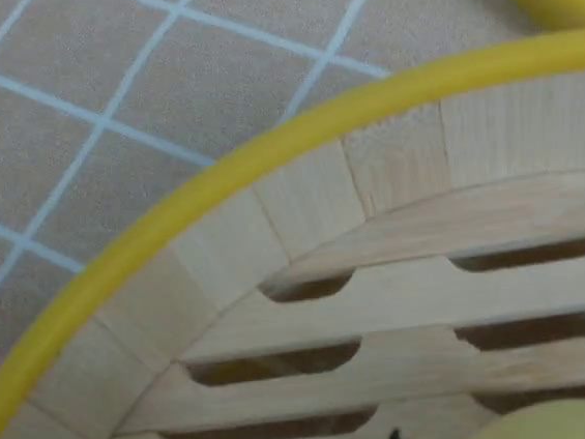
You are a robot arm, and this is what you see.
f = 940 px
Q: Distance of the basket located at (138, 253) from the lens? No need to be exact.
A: 15cm
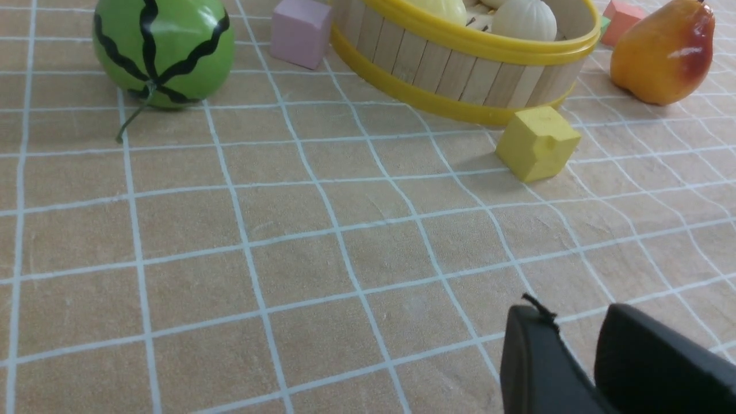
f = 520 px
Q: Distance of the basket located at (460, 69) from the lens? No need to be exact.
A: 35cm
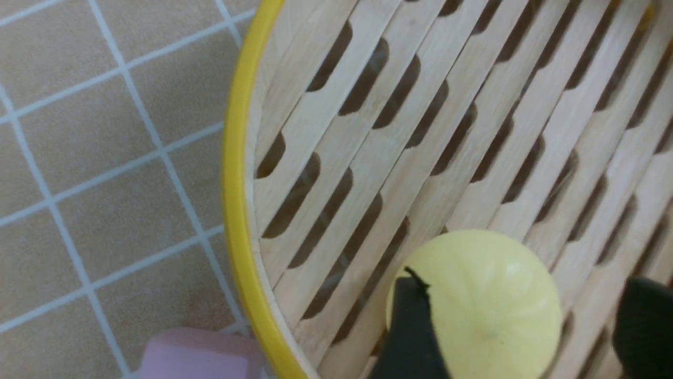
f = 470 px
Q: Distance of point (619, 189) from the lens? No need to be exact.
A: 19cm
